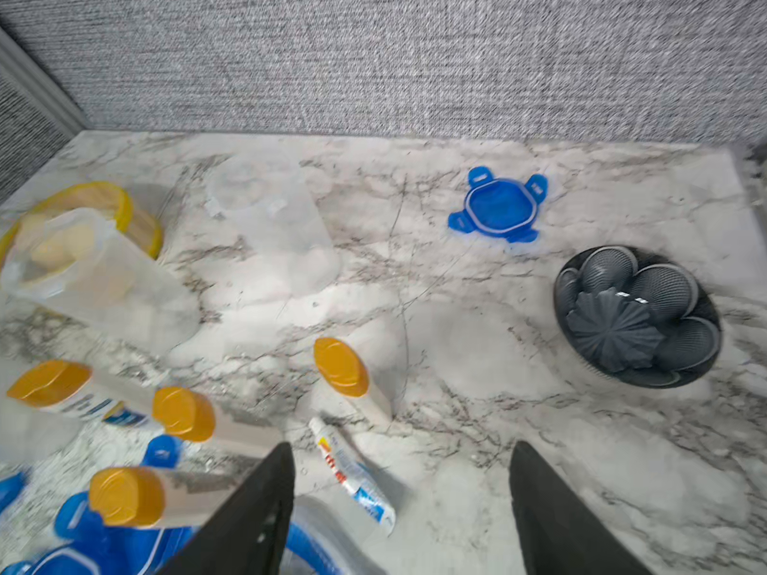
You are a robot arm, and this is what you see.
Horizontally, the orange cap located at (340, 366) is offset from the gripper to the left.
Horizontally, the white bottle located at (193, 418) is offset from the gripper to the left.
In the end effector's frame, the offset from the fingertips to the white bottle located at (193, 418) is 0.130 m left, 0.072 m down and 0.077 m forward.
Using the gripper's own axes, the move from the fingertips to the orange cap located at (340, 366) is 0.040 m left, 0.045 m down and 0.092 m forward.
